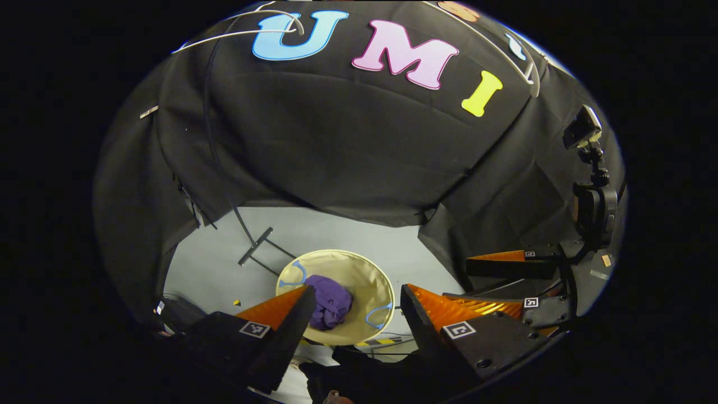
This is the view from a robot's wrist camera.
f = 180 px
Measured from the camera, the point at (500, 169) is 722 millimeters away.
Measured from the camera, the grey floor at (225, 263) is 720 millimeters away.
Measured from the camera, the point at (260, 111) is 511 millimeters away.
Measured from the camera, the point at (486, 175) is 782 millimeters away.
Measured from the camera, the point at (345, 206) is 970 millimeters away.
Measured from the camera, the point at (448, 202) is 1021 millimeters away.
